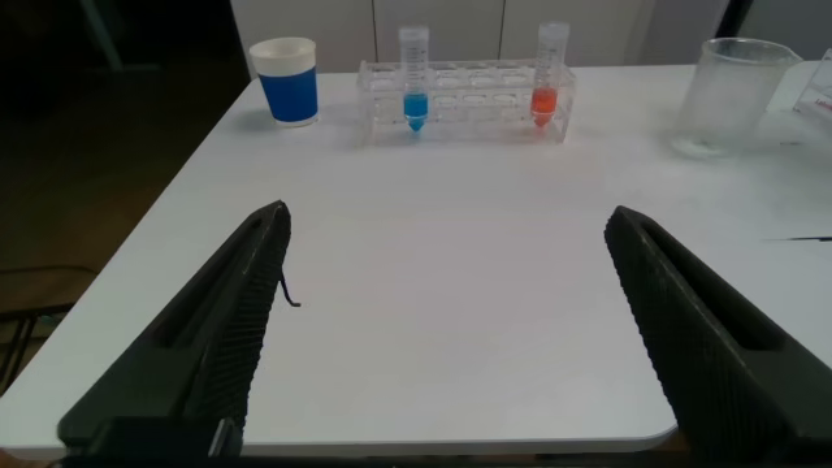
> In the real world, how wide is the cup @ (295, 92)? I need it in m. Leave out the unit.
0.063
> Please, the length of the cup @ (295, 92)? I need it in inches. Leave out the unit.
4.2
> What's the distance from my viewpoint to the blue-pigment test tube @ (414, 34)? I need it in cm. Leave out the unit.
43.9
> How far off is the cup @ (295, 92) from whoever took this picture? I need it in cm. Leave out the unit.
50.7
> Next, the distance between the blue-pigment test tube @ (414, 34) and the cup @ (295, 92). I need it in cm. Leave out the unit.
16.2
